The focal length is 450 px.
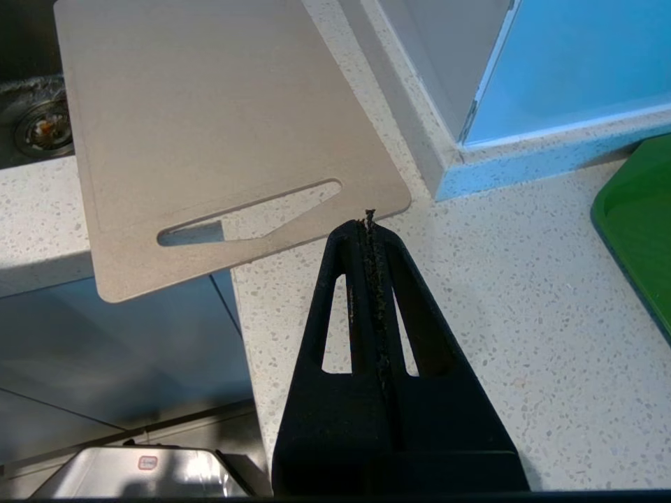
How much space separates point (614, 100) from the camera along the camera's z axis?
0.34 meters

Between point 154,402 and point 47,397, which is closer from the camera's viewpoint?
point 47,397

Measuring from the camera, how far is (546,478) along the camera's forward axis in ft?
0.90

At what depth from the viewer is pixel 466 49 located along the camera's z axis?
0.944 ft

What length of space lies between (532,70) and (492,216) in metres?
0.12

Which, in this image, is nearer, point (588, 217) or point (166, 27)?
point (588, 217)

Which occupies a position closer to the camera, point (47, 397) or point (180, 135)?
point (180, 135)

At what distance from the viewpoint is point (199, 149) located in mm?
384

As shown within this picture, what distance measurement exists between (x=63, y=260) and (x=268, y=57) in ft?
0.87

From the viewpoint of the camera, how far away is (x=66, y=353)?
53.7 centimetres

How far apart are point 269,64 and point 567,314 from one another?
34.1 centimetres

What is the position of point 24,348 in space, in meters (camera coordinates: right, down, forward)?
(-0.352, 0.110, 0.492)

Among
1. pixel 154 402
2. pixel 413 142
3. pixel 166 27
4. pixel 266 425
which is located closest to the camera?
pixel 266 425

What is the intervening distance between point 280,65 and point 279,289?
0.23 metres

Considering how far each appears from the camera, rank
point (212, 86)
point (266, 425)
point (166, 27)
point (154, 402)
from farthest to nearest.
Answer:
point (154, 402) → point (166, 27) → point (212, 86) → point (266, 425)

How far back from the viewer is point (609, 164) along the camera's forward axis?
39.3 centimetres

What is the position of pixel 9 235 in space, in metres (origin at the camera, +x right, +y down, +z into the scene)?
(-0.261, -0.013, 0.347)

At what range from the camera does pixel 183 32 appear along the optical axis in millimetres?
452

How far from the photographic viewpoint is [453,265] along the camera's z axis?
1.121 ft

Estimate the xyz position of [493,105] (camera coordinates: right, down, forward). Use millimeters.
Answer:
(108, -99, 307)

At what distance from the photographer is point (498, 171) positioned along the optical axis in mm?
354

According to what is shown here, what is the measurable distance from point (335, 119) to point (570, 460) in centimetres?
31.3

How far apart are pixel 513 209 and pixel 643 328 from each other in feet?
0.41
